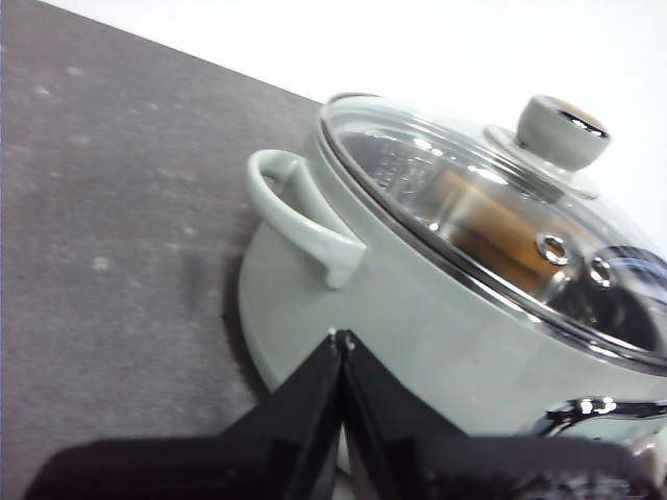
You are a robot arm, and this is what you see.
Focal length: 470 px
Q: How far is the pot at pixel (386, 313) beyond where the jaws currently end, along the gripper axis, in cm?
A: The remaining forward travel before the fingers are even with the pot at pixel (386, 313) is 5.7 cm.
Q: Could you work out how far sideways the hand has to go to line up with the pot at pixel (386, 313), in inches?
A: Relative to the jaws, the side-to-side position of the pot at pixel (386, 313) is 0.7 in right.
